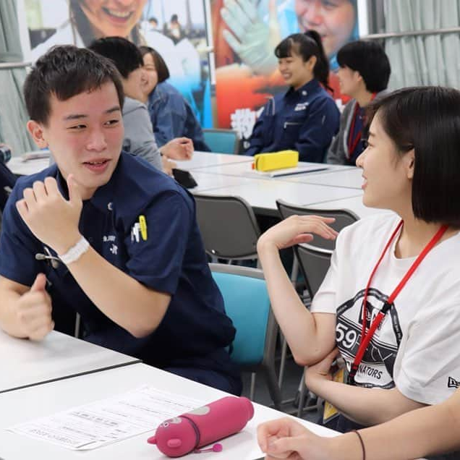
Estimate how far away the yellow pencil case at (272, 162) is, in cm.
466.0
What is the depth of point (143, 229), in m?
1.988
